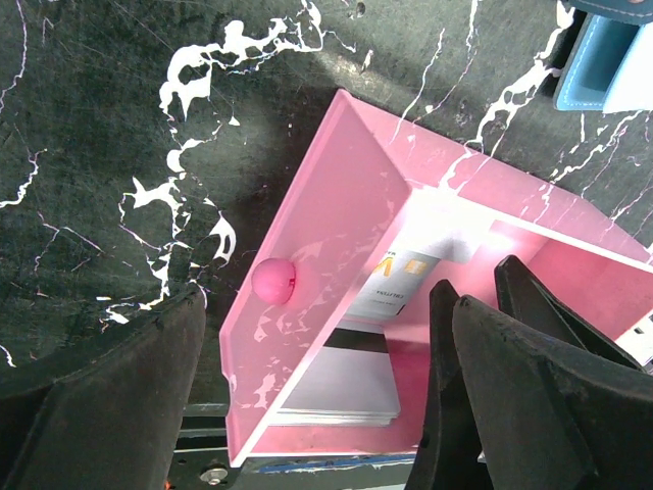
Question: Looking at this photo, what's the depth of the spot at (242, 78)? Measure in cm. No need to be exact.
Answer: 16 cm

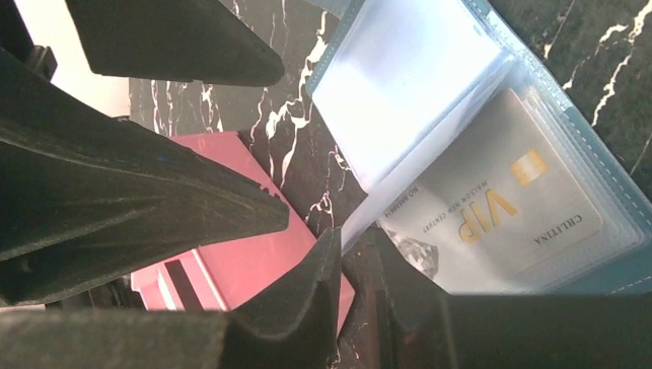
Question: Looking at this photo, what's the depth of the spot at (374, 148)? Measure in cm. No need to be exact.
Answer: 20 cm

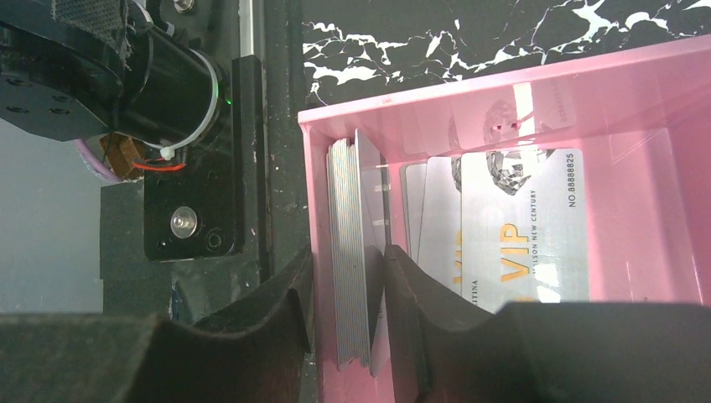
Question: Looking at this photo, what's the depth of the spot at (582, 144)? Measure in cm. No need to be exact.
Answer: 16 cm

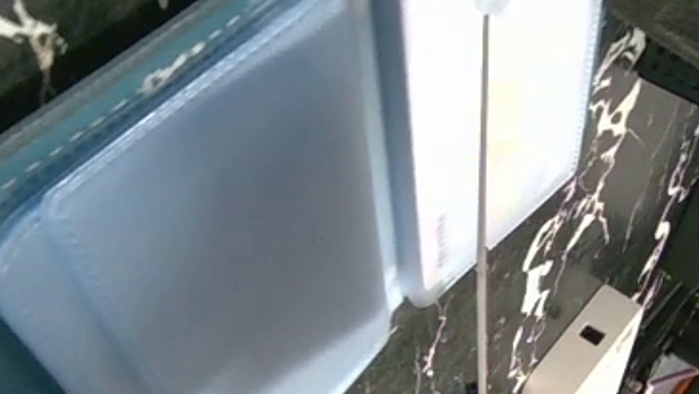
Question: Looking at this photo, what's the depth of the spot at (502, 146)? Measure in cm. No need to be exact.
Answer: 18 cm

